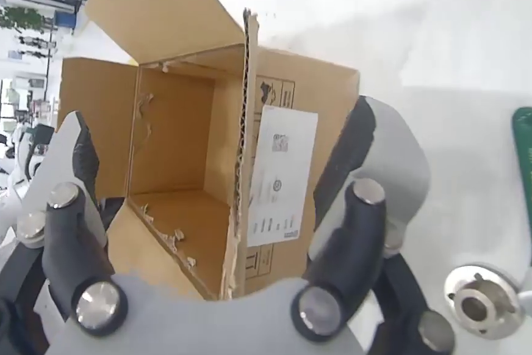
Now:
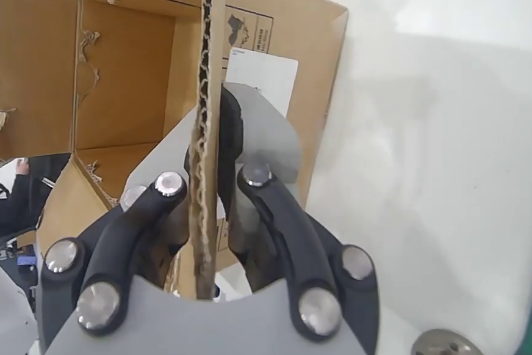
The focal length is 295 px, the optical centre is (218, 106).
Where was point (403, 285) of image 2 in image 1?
[421, 233]
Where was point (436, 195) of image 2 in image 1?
[425, 142]
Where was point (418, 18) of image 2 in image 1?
[381, 18]
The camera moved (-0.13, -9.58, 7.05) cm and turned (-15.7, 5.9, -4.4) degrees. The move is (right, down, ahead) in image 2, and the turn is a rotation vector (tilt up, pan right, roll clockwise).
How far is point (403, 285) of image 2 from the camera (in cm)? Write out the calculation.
Same point in image 1: (421, 233)
Lens distortion: too large to triangulate
Depth ≈ 23.2 cm
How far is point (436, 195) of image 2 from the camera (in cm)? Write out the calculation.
Same point in image 1: (425, 142)
Lens distortion: too large to triangulate
Depth ≈ 21.4 cm
